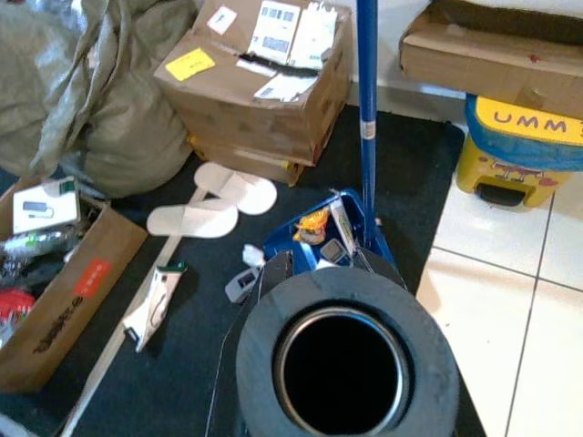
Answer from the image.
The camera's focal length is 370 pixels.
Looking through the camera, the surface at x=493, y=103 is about 68.0 cm away.
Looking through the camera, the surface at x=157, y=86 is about 87.0 cm away.
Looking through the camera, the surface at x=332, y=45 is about 82.9 cm away.
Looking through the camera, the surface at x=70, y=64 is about 79.7 cm away.
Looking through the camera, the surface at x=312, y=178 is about 101.0 cm away.
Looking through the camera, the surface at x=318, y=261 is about 90.1 cm away.
